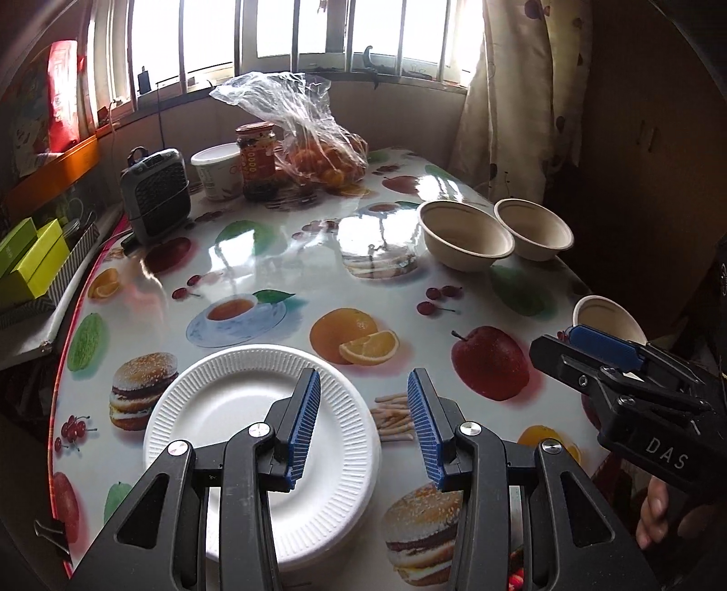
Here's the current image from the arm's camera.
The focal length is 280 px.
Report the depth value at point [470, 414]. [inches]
Roughly 8.3 in.

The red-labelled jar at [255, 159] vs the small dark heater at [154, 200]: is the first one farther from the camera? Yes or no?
Yes.

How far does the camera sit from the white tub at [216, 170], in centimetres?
Estimated at 39.8 cm.

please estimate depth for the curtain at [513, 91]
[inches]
Maybe 16.9 in.

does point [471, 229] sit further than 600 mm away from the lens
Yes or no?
No.

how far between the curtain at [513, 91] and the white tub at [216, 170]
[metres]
roughly 0.656 m

